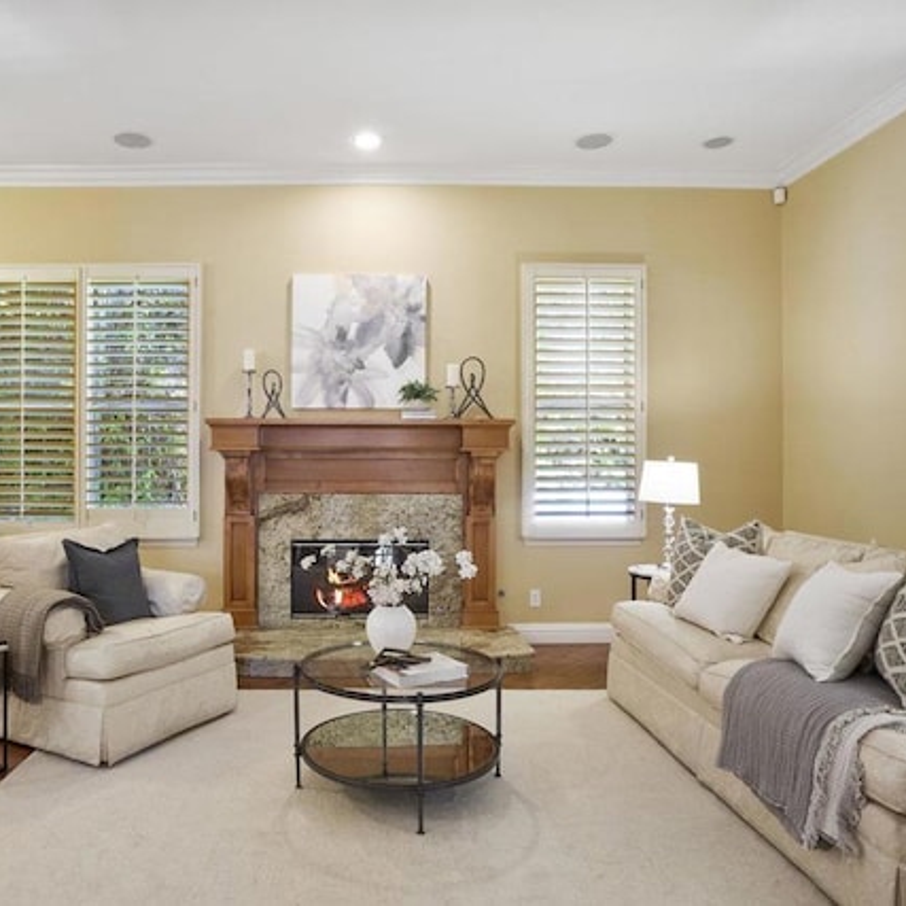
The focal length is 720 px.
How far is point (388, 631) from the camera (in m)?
2.94
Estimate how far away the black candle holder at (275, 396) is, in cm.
494.1
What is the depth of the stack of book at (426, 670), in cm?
270.9
